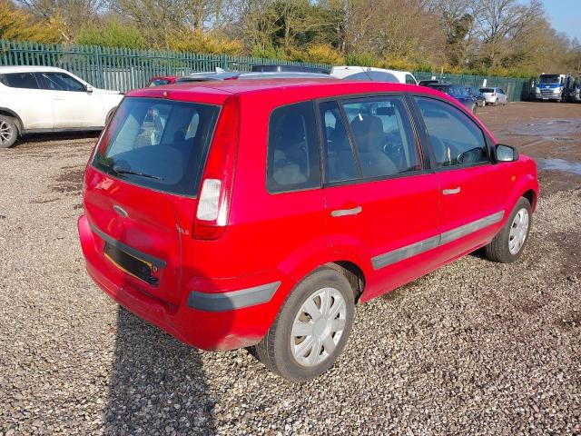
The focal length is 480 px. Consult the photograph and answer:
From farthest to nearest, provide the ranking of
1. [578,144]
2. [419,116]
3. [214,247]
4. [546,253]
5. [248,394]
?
[578,144]
[546,253]
[419,116]
[248,394]
[214,247]

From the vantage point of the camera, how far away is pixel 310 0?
117 ft

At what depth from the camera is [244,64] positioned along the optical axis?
20.8 metres

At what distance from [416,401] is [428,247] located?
47.7 inches

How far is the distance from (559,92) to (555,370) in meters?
51.9

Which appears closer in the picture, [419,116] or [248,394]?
[248,394]

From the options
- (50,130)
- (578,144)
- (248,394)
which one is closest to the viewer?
(248,394)

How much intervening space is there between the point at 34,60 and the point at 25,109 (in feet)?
16.8

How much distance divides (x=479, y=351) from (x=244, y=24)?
3213 cm

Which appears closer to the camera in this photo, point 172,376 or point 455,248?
point 172,376

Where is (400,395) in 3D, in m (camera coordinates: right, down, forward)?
(0.65, 1.05, 2.81)

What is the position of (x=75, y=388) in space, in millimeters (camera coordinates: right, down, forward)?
(-1250, 991, 2781)

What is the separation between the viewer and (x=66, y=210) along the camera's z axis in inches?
244

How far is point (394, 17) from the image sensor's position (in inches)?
1479

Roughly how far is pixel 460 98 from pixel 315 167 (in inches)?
1012

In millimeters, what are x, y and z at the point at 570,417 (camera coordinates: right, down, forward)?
(1566, 1114, 2670)

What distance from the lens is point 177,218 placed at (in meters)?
2.44

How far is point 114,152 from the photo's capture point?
10.1 feet

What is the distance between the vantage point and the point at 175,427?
2508 millimetres

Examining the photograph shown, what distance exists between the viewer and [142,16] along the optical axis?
2569 cm

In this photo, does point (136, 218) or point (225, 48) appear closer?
point (136, 218)

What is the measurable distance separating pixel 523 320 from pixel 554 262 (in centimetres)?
152

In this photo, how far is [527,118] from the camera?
2597cm
